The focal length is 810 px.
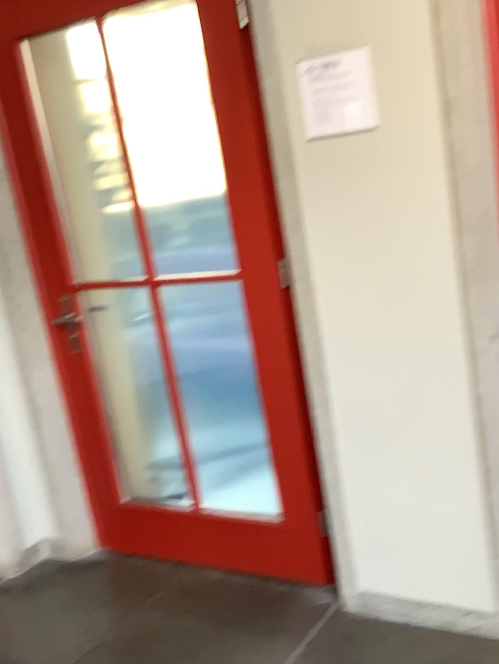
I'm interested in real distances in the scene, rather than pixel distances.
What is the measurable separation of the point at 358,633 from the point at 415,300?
3.47ft

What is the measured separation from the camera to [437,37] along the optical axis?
1.99m

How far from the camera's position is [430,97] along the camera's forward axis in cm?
207

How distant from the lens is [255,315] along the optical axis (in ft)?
8.65

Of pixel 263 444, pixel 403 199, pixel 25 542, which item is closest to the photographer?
pixel 403 199

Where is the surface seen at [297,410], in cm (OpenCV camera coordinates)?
(16, 26, 265)

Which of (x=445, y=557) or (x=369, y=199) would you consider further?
(x=445, y=557)

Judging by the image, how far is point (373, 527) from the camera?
2526mm

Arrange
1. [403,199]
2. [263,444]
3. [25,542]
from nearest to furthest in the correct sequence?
[403,199] → [263,444] → [25,542]

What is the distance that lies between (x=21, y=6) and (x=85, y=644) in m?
2.15

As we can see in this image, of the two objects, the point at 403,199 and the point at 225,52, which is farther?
the point at 225,52

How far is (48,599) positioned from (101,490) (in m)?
0.45

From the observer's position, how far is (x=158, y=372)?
9.95ft

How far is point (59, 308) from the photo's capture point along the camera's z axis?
10.3 feet

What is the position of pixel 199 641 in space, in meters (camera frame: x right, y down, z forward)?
(-0.16, 0.99, 2.61)

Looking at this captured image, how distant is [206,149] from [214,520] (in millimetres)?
1336

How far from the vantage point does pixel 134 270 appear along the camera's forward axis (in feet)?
10.7

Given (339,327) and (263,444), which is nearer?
(339,327)

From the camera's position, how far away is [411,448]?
2.38 meters

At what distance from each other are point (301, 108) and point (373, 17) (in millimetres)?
310

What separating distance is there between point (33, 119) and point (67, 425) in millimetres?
1146

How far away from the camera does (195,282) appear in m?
2.73

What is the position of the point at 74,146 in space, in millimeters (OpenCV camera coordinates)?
(-678, -722, 3203)
